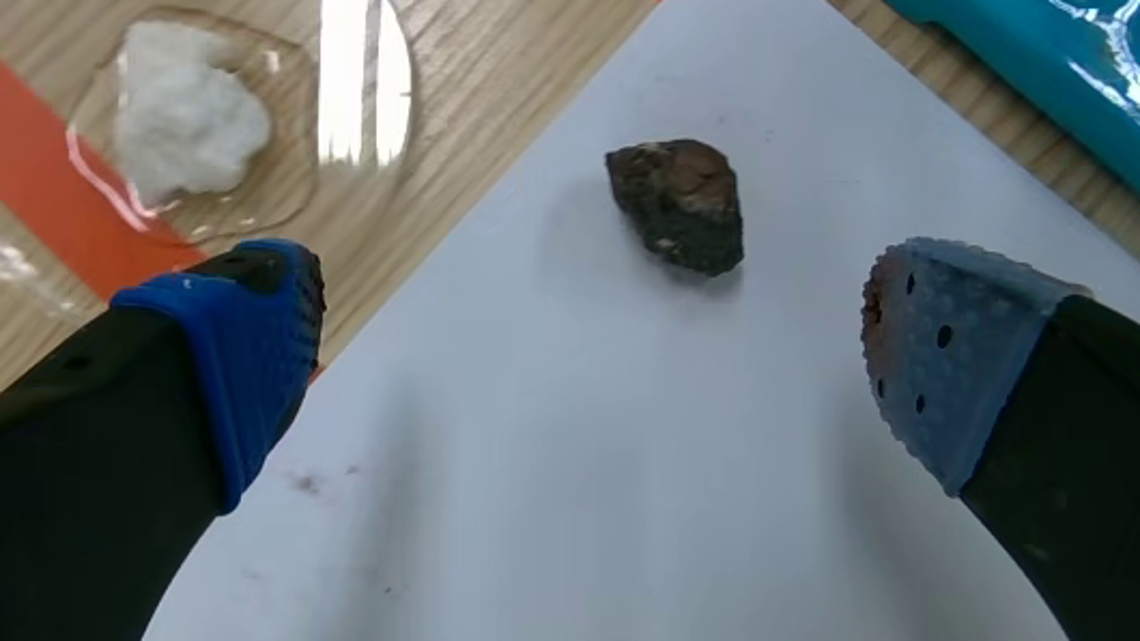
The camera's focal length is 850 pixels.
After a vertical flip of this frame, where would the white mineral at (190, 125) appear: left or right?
Left.

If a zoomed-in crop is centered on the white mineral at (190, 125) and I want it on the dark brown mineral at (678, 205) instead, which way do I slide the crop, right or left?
Right.

